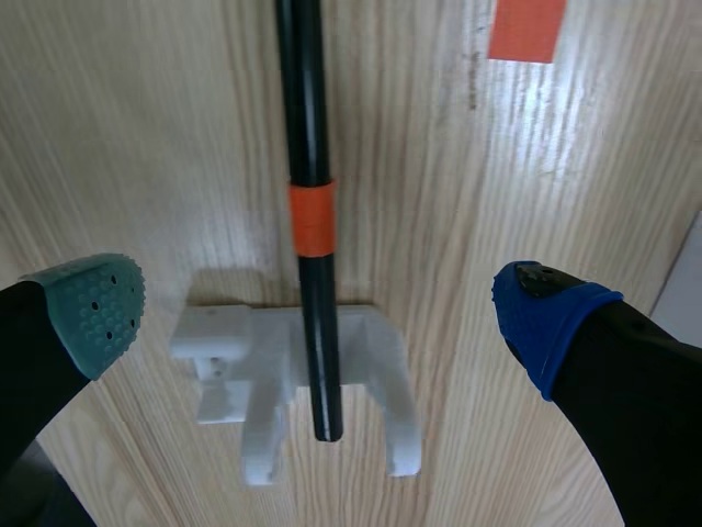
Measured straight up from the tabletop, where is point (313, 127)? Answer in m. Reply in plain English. It's 0.023 m up.
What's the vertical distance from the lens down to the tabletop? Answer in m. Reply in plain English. The camera is at 0.133 m.
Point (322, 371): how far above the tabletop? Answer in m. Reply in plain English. Its height is 0.032 m.
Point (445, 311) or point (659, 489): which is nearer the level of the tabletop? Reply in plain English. It's point (445, 311).
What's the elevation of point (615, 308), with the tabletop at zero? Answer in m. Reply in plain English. It's 0.076 m up.
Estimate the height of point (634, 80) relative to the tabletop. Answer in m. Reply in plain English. It's 0.000 m up.
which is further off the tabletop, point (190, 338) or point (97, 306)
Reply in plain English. It's point (97, 306).
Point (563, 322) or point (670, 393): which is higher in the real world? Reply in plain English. It's point (670, 393).
